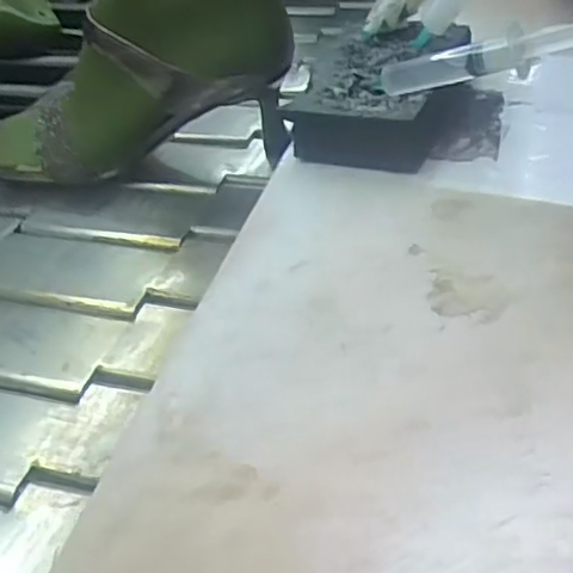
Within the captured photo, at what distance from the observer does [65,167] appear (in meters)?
0.53

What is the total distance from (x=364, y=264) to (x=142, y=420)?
130 millimetres

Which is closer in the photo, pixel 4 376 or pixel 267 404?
pixel 267 404

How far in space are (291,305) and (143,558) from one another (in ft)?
0.44

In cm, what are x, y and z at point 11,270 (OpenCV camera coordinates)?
(-17.9, -1.0, 47.5)

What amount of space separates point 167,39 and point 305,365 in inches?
11.89

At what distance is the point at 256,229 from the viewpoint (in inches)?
15.12

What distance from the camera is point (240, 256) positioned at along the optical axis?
1.217ft

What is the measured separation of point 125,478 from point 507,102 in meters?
0.33

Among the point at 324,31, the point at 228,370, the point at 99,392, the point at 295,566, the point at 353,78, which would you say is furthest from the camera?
the point at 324,31

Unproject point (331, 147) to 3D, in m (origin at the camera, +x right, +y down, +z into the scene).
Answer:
(0.026, -0.079, 0.407)

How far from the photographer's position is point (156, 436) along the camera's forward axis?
0.28 metres

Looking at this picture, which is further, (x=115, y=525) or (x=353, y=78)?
(x=353, y=78)

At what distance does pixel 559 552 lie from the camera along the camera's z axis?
0.22 meters

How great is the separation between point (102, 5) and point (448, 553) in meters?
0.41

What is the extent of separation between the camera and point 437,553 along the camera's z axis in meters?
0.23

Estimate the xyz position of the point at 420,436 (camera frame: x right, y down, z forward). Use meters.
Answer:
(0.052, 0.058, 0.266)

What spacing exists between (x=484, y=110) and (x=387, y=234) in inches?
5.28

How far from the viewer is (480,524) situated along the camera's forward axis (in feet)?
0.77

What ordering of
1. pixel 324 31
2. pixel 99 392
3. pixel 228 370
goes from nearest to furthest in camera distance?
1. pixel 228 370
2. pixel 99 392
3. pixel 324 31

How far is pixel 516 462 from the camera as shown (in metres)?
0.25

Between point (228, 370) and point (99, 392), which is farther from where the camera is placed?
point (99, 392)

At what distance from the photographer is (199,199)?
20.65 inches
